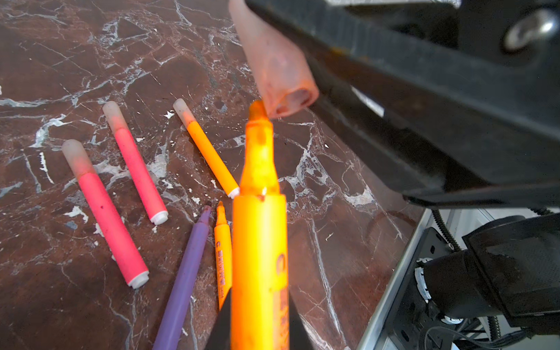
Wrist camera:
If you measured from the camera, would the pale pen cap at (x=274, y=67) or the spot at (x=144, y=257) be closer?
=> pale pen cap at (x=274, y=67)
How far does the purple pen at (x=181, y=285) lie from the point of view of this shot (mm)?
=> 179
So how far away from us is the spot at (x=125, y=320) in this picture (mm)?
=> 160
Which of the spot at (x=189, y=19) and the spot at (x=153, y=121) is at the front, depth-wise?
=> spot at (x=153, y=121)
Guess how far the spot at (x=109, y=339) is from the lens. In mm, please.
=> 152
